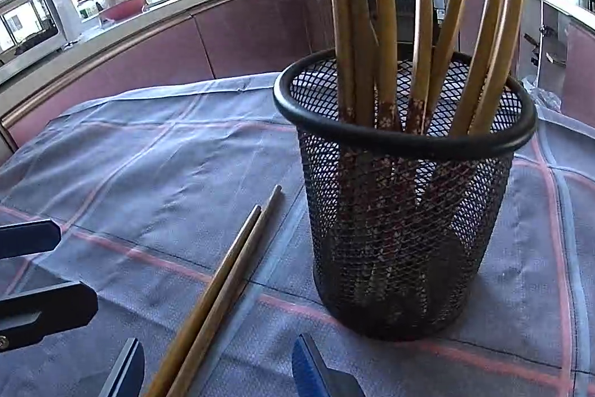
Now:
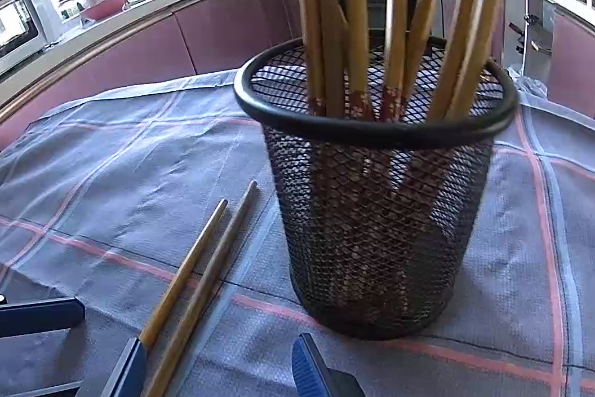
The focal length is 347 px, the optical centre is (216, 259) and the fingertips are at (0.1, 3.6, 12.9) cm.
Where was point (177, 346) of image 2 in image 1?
[202, 343]
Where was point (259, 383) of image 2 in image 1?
[283, 380]
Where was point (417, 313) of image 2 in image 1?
[435, 316]
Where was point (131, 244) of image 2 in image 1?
[155, 242]
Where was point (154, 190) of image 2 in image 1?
[178, 191]
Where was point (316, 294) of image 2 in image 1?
[341, 295]
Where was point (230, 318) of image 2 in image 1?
[255, 317]
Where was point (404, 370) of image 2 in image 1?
[422, 371]
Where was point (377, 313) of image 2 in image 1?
[398, 315]
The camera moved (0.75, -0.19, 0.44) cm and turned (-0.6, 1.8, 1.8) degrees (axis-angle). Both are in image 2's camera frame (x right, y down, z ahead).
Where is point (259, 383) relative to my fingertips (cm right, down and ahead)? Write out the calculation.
In image 1: (283, 380)
Lens distortion: too large to triangulate
Depth ≈ 13.0 cm
Right of the camera ≈ 1.7 cm
Down from the camera ≈ 4.9 cm
From the fingertips = (right, down, depth) - fingertips = (1.7, 4.9, 13.0) - (0.1, 3.6, 12.9) = (1.6, 1.3, 0.1) cm
Between the fingers? maybe
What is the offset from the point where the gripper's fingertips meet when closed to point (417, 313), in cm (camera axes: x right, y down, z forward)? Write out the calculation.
In image 1: (435, 316)
Lens distortion: too large to triangulate
Depth ≈ 11.6 cm
Right of the camera ≈ 7.7 cm
Down from the camera ≈ 2.1 cm
From the fingertips = (right, down, depth) - fingertips = (7.7, 2.1, 11.6) - (0.1, 3.6, 12.9) = (7.6, -1.5, -1.3) cm
Between the fingers? no
